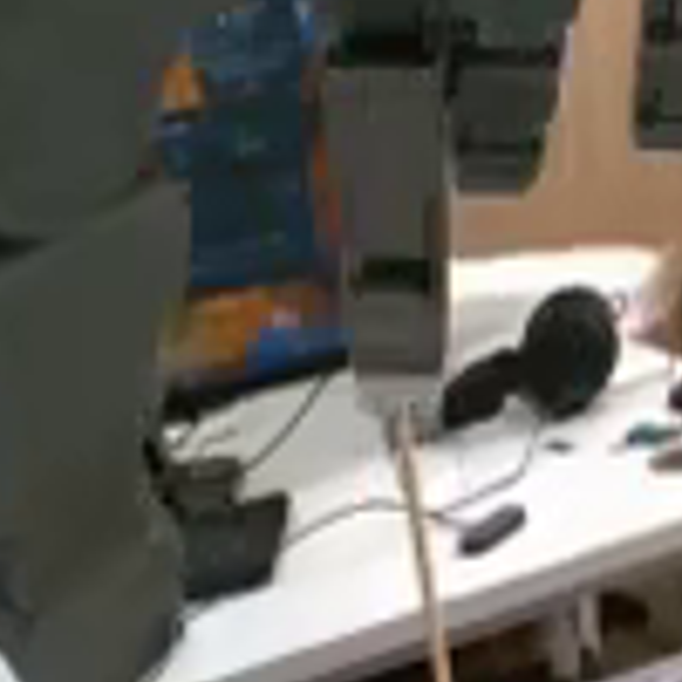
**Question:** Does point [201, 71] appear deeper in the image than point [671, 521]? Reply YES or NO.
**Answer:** YES.

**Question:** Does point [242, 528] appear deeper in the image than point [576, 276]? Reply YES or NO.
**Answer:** NO.

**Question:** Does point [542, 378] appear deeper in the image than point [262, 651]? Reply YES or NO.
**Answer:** YES.

